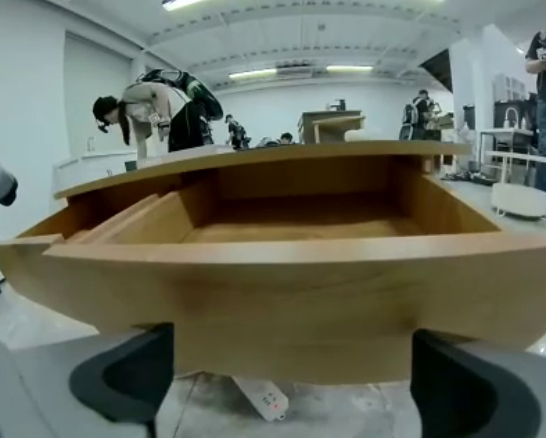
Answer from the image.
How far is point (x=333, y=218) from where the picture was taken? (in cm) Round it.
29
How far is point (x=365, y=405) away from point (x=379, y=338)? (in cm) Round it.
38
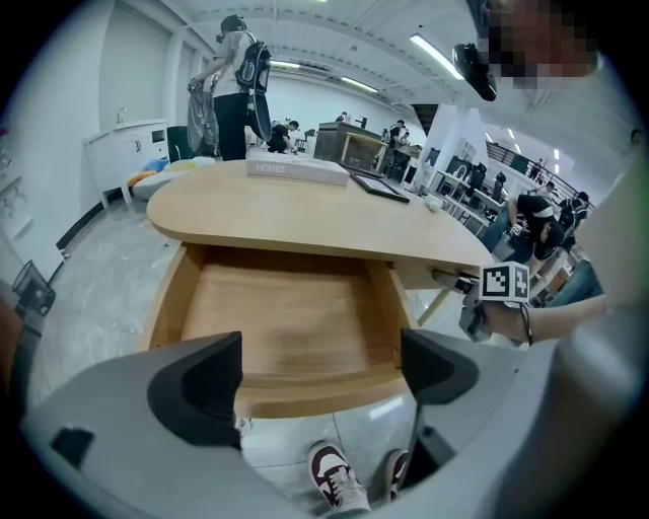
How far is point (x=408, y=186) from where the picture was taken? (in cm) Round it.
338
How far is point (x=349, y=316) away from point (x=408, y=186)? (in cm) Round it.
424
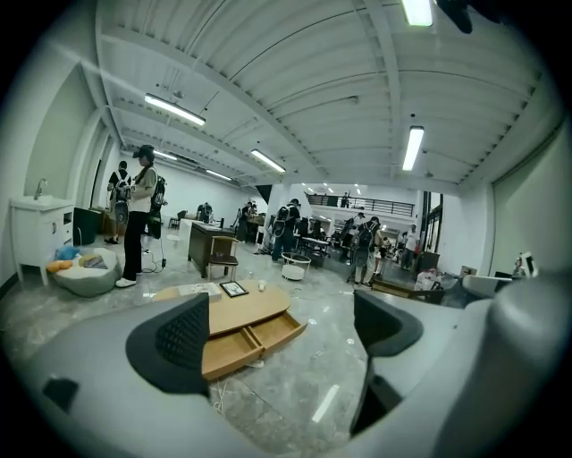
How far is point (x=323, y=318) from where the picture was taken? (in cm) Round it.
150
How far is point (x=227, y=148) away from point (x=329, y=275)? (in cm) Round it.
444
